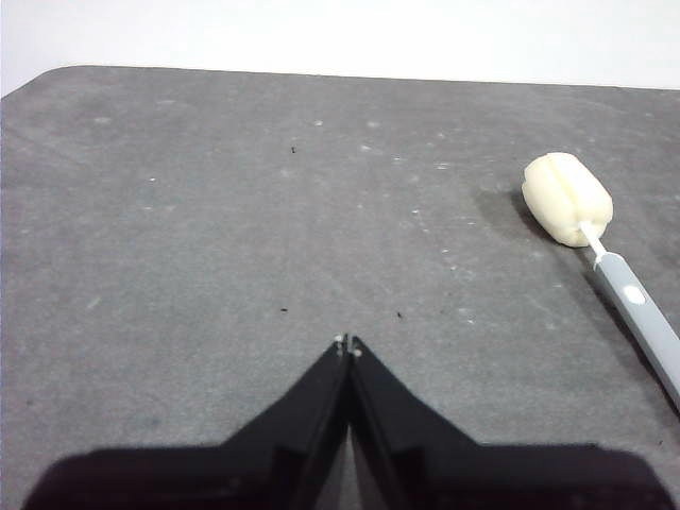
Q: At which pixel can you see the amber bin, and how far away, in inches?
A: Not in the image.
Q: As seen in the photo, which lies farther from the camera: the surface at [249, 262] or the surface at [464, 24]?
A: The surface at [464, 24].
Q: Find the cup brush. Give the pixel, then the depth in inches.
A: [568, 200], 14 in
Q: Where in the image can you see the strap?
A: Not found.
